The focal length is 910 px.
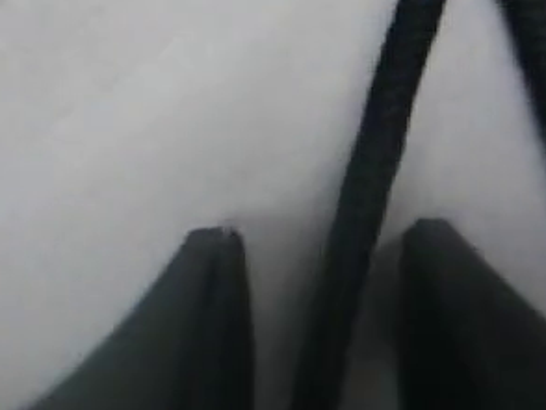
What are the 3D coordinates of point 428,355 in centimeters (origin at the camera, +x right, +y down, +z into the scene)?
(1.7, 1.6, 10.2)

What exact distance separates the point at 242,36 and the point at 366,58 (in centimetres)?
1.9

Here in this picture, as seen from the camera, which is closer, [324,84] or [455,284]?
[455,284]

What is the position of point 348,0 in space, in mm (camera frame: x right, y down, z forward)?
(11, -29, 129)

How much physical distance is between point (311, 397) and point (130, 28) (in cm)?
5.8

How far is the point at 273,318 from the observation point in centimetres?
13.1

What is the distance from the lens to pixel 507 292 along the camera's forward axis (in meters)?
0.096

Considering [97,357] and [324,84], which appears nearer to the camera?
[97,357]

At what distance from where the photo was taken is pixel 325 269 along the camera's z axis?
125 mm

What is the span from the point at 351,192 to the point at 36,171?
47 millimetres

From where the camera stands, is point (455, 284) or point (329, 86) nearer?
point (455, 284)

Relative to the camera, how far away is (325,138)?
0.130 m

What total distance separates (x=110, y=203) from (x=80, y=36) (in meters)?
0.025

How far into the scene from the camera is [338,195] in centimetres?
12.9

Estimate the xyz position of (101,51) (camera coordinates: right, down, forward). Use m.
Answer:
(-0.025, -0.023, 0.135)

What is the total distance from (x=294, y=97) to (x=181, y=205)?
22mm

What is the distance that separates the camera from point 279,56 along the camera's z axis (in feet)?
0.429

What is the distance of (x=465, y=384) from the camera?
0.084 meters

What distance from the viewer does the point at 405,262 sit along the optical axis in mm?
113

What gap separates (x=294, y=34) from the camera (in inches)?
5.14
